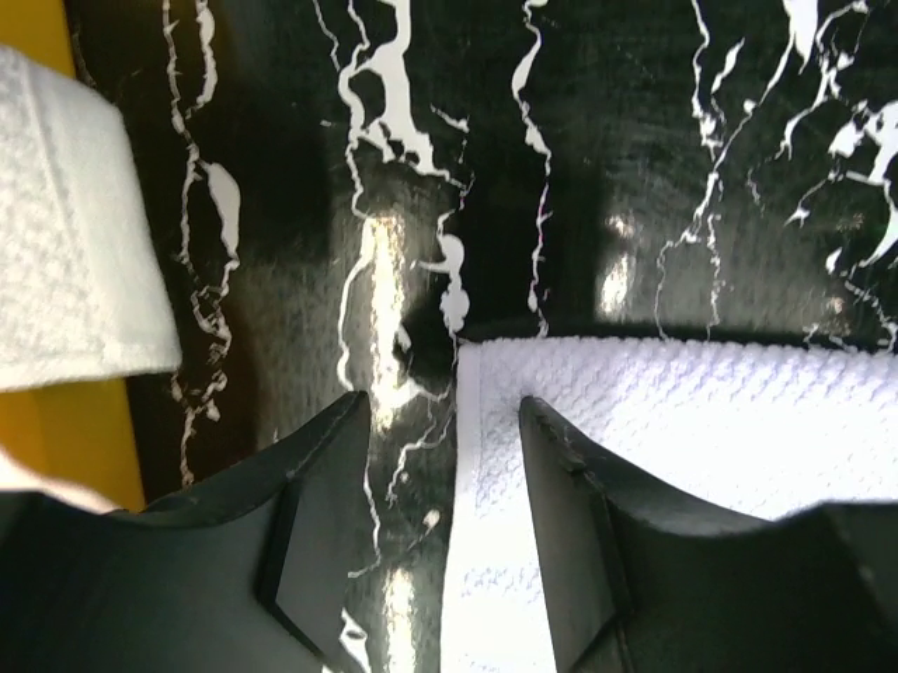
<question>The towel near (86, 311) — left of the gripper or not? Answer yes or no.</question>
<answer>Yes</answer>
